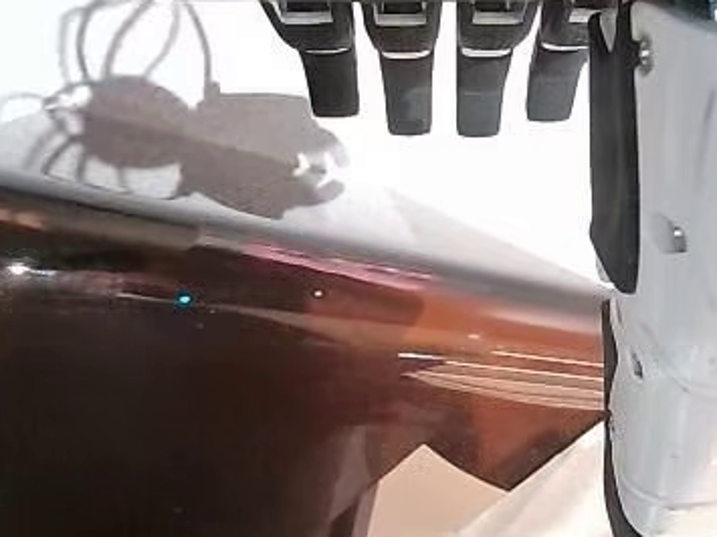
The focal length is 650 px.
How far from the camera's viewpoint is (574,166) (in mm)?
696

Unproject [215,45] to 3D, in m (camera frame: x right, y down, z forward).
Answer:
(-0.122, -0.191, 0.555)

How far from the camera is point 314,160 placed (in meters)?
0.597

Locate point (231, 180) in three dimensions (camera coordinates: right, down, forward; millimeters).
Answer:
(-108, -77, 575)

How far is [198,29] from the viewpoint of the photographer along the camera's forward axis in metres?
0.548

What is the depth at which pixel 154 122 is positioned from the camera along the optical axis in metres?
0.547

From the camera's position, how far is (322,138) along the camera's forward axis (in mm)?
598

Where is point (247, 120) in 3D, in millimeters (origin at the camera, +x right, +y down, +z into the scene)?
(-96, -130, 573)

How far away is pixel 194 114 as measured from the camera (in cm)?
55.7

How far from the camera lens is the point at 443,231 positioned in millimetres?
652

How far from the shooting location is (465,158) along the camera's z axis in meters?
0.650

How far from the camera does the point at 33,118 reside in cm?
51.7
